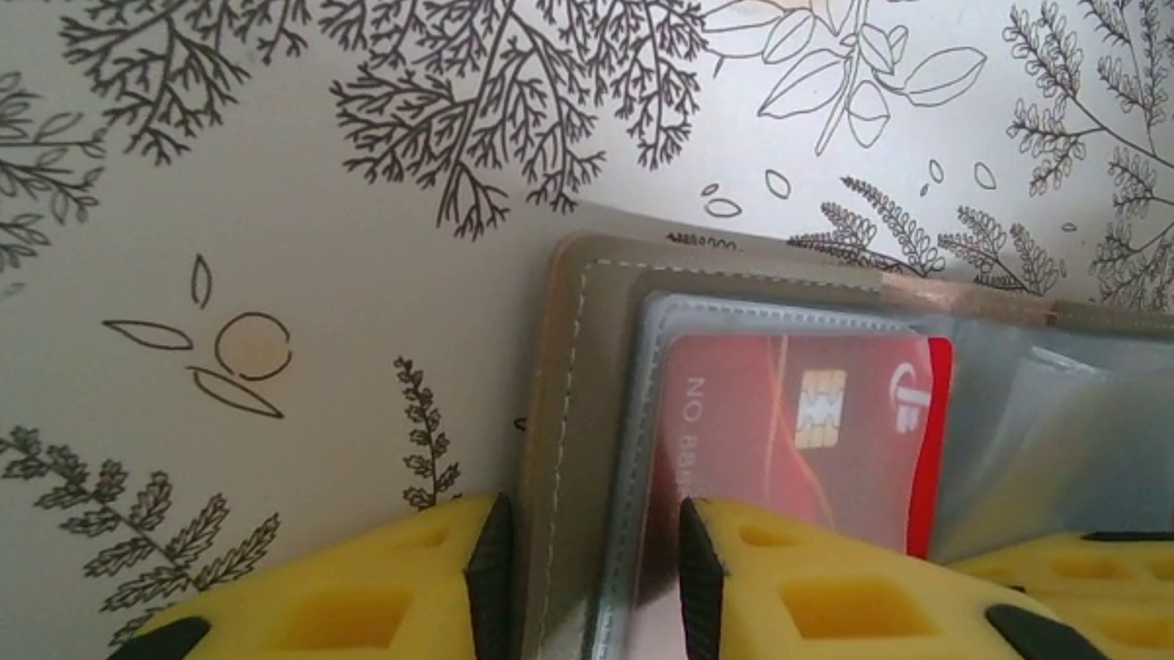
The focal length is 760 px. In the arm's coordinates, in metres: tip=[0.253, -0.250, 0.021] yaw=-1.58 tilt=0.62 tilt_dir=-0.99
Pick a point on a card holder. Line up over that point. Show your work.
Card holder: pixel (573, 428)
Going straight down, the gripper lands at: (597, 531)
Offset right in the image: about -0.003 m
Offset up in the image: about 0.014 m
Image right, in the arm's axes = (cos(yaw), sin(yaw)) = (cos(-1.58), sin(-1.58)) = (-0.009, -1.000)
Image up, in the arm's axes = (-sin(yaw), cos(yaw)) = (1.000, -0.009)
Move = offset right * image right + offset up * image up = -0.003 * (-0.009, -1.000) + 0.014 * (1.000, -0.009) = (0.014, 0.003) m
New position = tip + move = (0.253, -0.250) + (0.014, 0.003) = (0.267, -0.247) m
Distance to move = sqrt(0.014^2 + 0.003^2) = 0.014 m
Already lined up (within 0.02 m)? 0.014 < 0.02, so yes
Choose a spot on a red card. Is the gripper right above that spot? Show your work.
Red card: pixel (792, 428)
Going straight down, the gripper lands at: (597, 531)
Offset right in the image: about 0.029 m
Offset up in the image: about 0.008 m
Image right, in the arm's axes = (cos(yaw), sin(yaw)) = (cos(-1.58), sin(-1.58)) = (-0.009, -1.000)
Image up, in the arm's axes = (-sin(yaw), cos(yaw)) = (1.000, -0.009)
Move = offset right * image right + offset up * image up = 0.029 * (-0.009, -1.000) + 0.008 * (1.000, -0.009) = (0.008, -0.029) m
New position = tip + move = (0.253, -0.250) + (0.008, -0.029) = (0.261, -0.279) m
Distance to move = sqrt(0.008^2 + (-0.029)^2) = 0.030 m
Lined up (within 0.02 m)? 0.030 >= 0.02, so no
